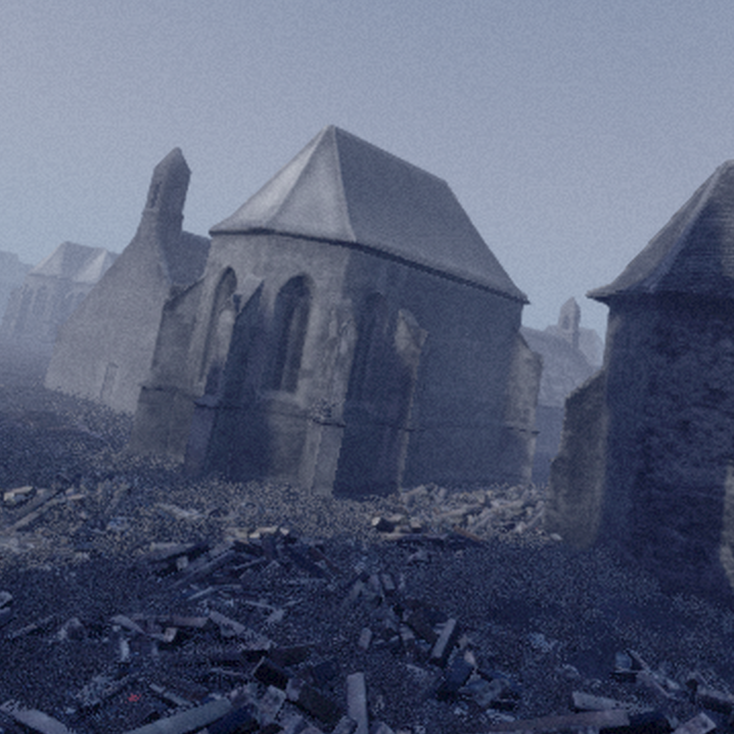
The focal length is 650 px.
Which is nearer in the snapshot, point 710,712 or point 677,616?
point 710,712

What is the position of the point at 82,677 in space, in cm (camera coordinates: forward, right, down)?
(866, -322, 346)

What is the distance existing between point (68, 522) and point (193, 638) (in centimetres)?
578

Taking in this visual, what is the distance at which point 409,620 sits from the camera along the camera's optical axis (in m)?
10.7

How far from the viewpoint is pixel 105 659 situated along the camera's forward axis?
885cm

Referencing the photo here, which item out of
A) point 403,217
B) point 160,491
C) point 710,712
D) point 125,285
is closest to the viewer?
point 710,712

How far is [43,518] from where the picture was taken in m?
13.9

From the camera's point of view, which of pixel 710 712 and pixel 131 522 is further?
pixel 131 522

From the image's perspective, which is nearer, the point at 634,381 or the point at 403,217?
the point at 634,381

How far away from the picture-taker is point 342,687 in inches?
361

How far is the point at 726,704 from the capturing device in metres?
9.70

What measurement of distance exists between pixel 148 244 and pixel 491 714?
28424mm

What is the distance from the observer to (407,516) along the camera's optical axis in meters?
17.9

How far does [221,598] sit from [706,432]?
36.1 feet

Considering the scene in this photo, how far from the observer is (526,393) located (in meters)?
26.9

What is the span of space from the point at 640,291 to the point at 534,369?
11.1 metres

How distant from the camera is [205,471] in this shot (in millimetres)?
19197

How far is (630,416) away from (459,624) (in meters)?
8.17

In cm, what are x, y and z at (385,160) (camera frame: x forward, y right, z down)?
(2448, 71, -806)

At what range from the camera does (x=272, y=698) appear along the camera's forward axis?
786cm

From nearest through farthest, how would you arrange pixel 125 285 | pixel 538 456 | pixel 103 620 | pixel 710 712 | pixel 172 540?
1. pixel 710 712
2. pixel 103 620
3. pixel 172 540
4. pixel 125 285
5. pixel 538 456

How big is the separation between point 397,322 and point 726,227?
1051 centimetres

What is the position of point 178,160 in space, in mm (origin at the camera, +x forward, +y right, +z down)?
(33057, -9544, -10646)
